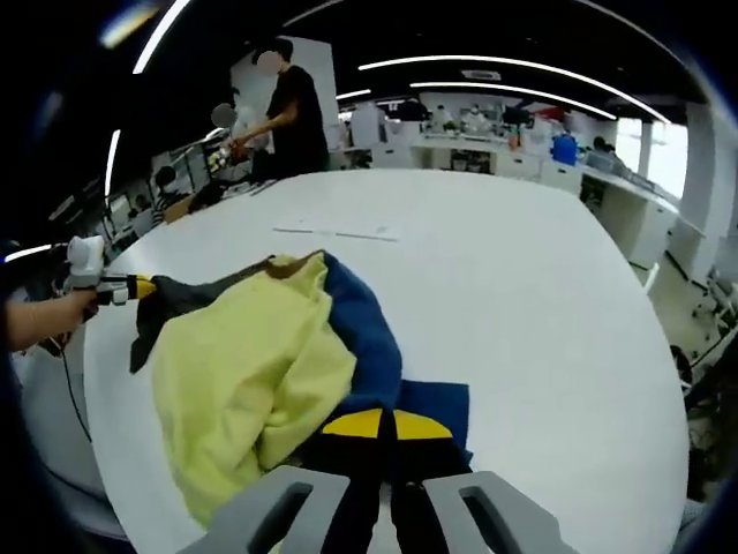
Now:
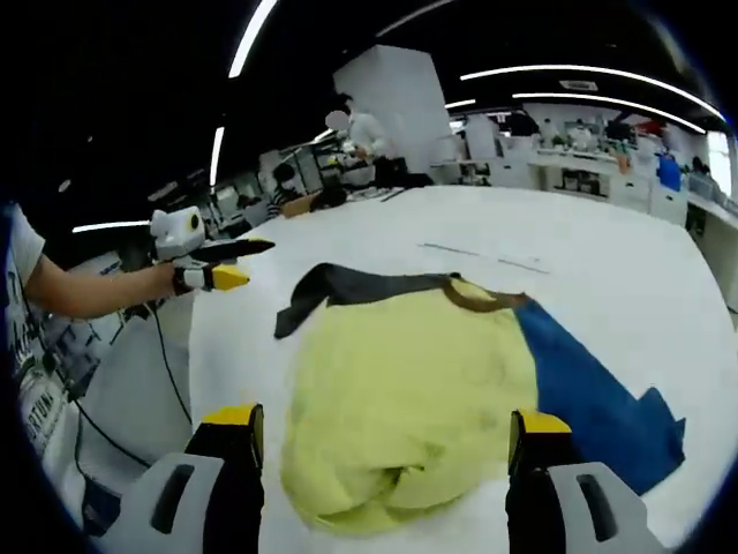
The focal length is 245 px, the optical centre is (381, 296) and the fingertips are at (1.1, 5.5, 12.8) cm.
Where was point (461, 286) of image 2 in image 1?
[277, 260]
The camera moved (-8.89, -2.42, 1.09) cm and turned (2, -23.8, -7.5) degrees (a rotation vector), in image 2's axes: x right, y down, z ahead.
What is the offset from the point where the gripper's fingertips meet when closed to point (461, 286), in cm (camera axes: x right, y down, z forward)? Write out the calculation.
Same point in image 1: (277, 260)
Lens distortion: too large to triangulate
Estimated depth ≈ 35.1 cm
Right of the camera ≈ 12.0 cm
Down from the camera ≈ -1.5 cm
Offset = (right, down, depth) - fingertips = (12.0, -1.5, 35.1) - (1.1, 5.5, 12.8) = (10.9, -7.0, 22.3) cm
Between the fingers? no
